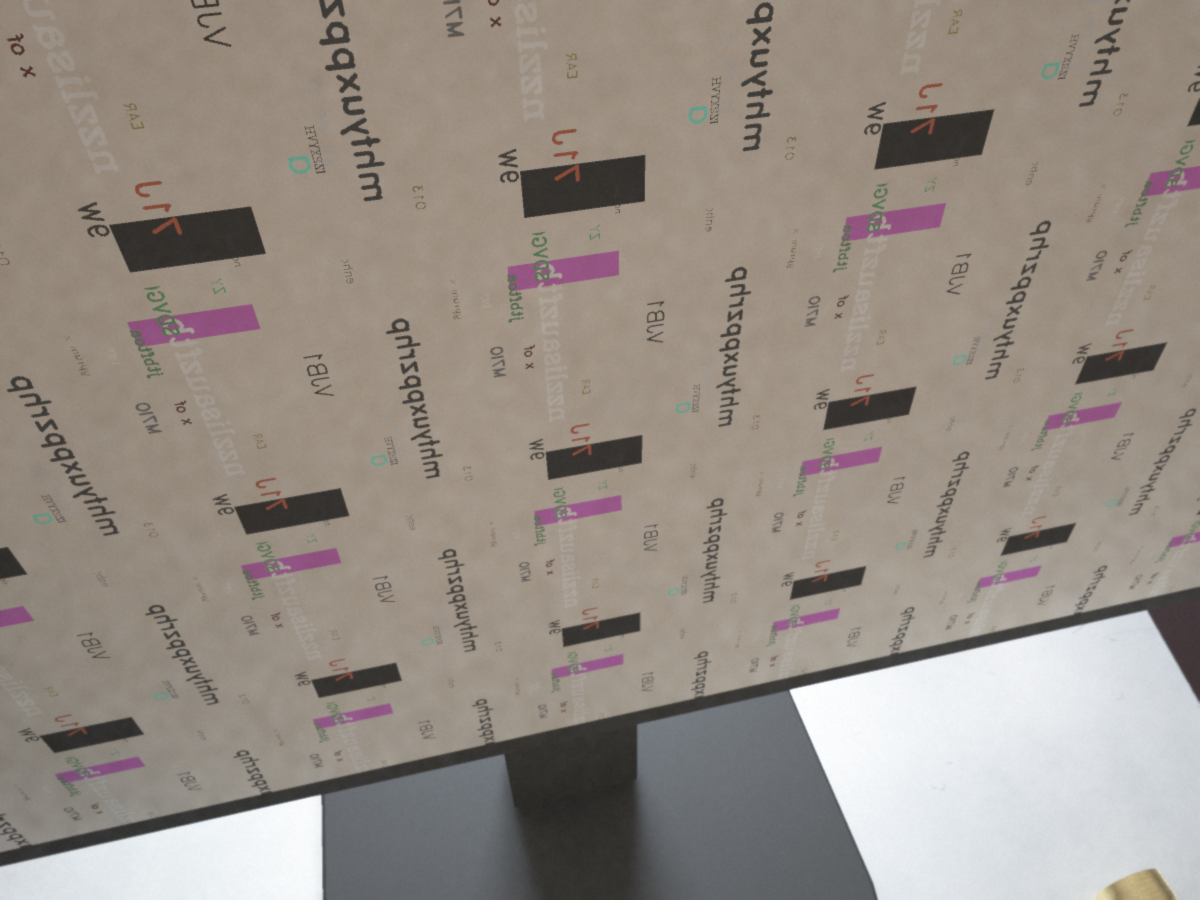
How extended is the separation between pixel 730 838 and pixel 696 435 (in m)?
0.22

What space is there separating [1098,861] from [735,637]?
0.662 ft

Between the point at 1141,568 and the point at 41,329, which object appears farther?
the point at 1141,568

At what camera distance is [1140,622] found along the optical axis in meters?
0.47

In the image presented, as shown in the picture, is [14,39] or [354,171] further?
[354,171]

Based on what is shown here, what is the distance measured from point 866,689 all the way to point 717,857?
0.384 ft

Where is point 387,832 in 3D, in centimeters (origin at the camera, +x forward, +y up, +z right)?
(39.2, -16.3, -9.1)

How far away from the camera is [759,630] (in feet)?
1.08

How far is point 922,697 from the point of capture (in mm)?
444

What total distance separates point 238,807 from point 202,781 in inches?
0.94

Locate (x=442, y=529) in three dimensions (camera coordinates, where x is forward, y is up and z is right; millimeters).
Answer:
(256, -22, -44)

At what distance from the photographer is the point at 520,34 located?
0.17 metres

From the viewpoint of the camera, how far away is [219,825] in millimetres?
407

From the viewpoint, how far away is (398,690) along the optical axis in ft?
0.99

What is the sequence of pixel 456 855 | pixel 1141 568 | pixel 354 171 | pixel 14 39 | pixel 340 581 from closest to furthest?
pixel 14 39, pixel 354 171, pixel 340 581, pixel 1141 568, pixel 456 855

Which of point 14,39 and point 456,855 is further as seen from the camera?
point 456,855

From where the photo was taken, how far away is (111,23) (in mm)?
154

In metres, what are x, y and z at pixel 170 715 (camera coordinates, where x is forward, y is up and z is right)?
(0.284, -0.082, -0.133)

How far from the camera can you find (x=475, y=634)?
292 millimetres

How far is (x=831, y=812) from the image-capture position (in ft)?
1.29

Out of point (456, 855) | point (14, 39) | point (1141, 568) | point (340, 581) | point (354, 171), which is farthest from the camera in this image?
point (456, 855)

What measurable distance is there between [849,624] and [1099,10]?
0.21 metres

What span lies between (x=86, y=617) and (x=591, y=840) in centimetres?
22.8
